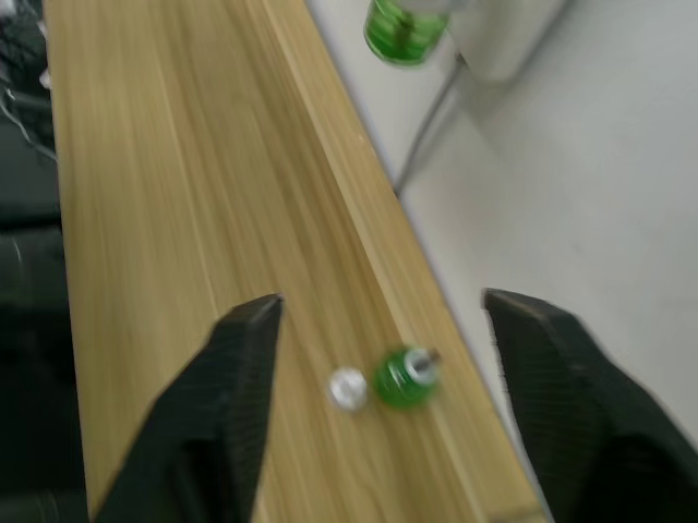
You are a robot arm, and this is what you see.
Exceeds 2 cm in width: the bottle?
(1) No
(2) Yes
(2)
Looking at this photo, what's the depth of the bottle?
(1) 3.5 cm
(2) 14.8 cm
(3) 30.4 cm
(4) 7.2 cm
(3)
